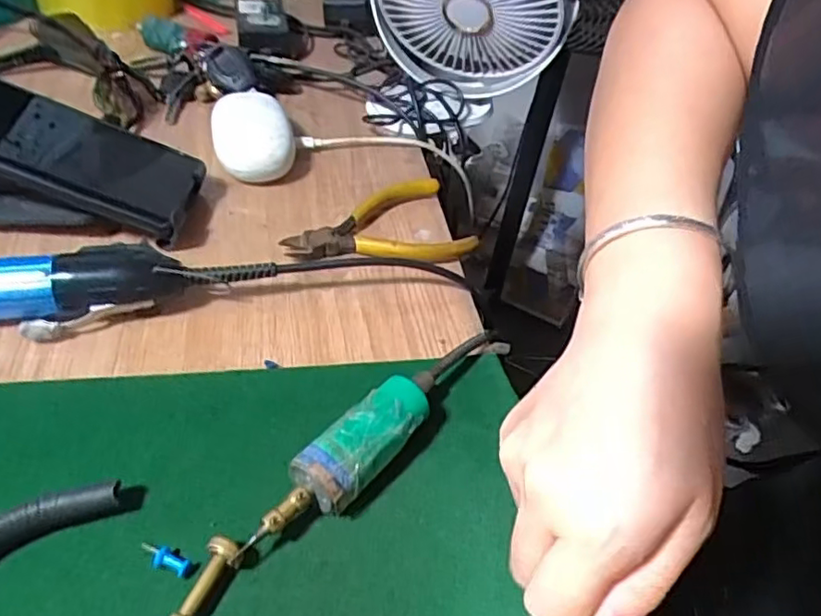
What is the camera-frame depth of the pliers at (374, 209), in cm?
40.4
